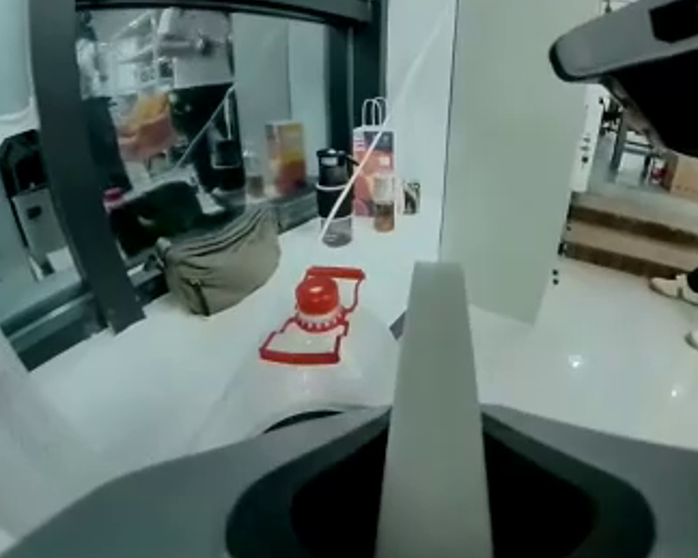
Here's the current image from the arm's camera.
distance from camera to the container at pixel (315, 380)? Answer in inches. 18.0 inches from the camera.
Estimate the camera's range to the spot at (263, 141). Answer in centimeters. It's roughly 107.7 centimeters from the lens.
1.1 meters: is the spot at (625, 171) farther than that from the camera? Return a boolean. true
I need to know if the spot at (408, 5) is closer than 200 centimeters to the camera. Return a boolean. true
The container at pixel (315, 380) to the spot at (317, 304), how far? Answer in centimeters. I get 10.6 centimeters.
